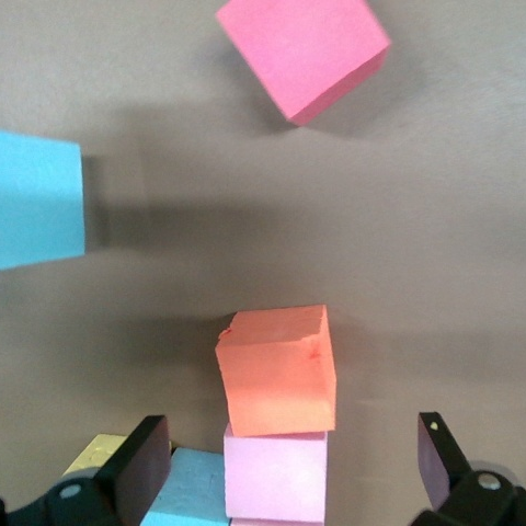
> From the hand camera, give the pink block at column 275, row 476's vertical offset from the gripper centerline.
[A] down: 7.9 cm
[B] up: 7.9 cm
A
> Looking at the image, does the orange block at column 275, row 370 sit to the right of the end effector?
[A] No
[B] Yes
A
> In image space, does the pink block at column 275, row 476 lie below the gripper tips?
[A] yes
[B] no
A
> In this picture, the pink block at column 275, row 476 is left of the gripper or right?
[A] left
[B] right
A
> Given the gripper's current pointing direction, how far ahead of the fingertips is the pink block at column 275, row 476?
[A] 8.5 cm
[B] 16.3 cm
A
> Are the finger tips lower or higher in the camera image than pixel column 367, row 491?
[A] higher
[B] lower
A
